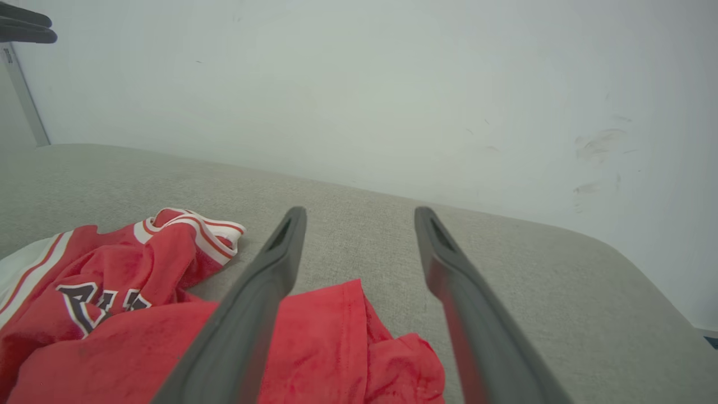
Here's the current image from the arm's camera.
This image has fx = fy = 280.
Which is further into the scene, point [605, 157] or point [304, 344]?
Point [605, 157] is farther.
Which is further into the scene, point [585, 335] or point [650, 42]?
Point [650, 42] is farther.
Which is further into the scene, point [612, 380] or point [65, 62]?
Point [65, 62] is farther.
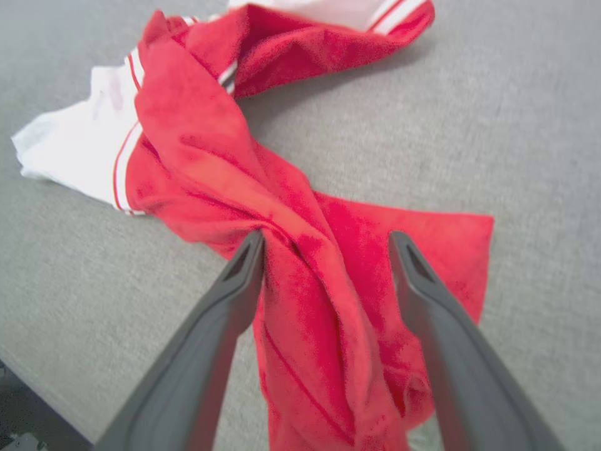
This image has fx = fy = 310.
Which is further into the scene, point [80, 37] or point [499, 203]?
Point [80, 37] is farther.
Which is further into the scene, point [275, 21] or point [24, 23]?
Point [24, 23] is farther.
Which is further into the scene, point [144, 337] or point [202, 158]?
Point [144, 337] is farther.
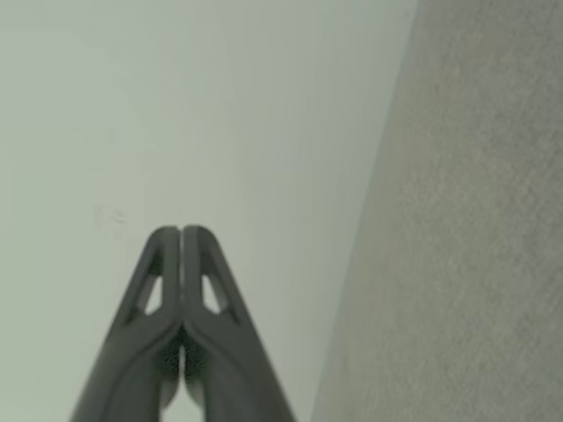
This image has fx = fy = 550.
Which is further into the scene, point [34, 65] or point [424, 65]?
Point [34, 65] is farther.
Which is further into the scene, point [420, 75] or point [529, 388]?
Point [420, 75] is farther.
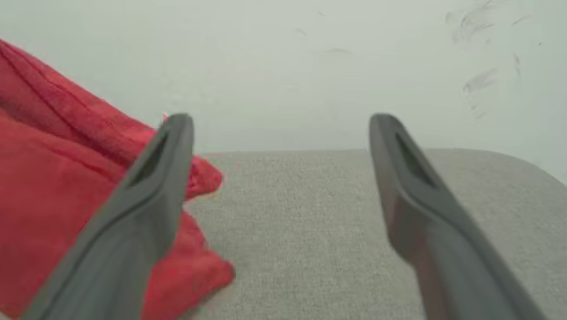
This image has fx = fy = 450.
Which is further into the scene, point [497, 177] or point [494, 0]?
Point [494, 0] is farther.
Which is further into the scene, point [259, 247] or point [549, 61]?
Point [549, 61] is farther.
